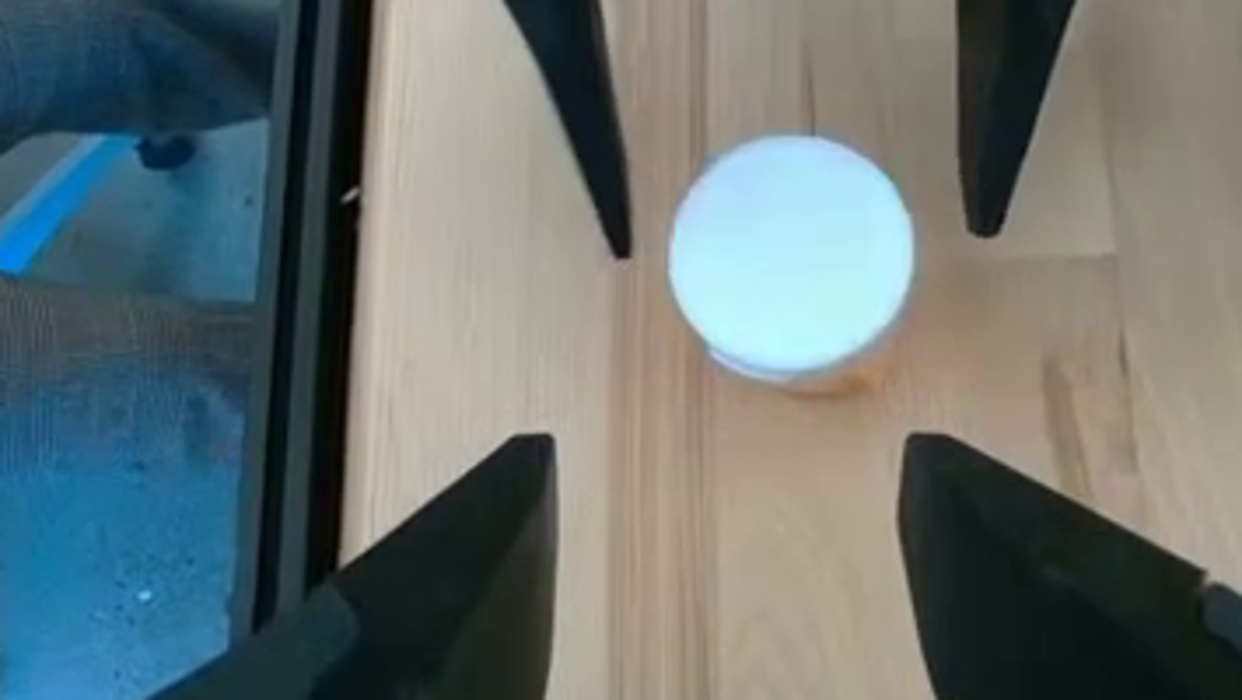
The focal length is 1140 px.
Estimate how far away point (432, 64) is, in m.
0.315
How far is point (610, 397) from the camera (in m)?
0.282
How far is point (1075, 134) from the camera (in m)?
0.268
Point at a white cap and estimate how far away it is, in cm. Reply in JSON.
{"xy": [792, 232], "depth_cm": 21.3}
